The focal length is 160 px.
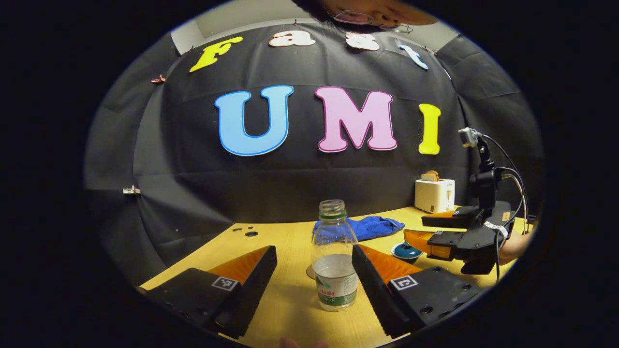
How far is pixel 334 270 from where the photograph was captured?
141mm

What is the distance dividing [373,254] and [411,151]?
0.704 metres

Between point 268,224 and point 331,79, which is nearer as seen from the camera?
point 331,79

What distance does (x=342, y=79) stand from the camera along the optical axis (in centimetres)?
54.1

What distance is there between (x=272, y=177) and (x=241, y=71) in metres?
0.575

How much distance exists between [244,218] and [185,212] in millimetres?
358

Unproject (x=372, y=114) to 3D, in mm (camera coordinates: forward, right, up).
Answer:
(578, 247, 297)

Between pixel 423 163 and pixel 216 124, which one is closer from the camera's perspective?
pixel 216 124

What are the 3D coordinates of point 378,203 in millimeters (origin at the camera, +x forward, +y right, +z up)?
(690, 309, -144)

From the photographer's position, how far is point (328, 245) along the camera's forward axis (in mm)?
149

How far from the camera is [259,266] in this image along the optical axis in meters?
0.099

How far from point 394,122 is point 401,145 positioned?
0.420 feet

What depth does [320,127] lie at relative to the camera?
0.572 metres

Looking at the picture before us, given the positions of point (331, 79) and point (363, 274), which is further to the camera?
point (331, 79)

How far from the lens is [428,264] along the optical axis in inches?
9.26

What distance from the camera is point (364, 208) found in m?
0.687

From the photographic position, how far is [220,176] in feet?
1.899
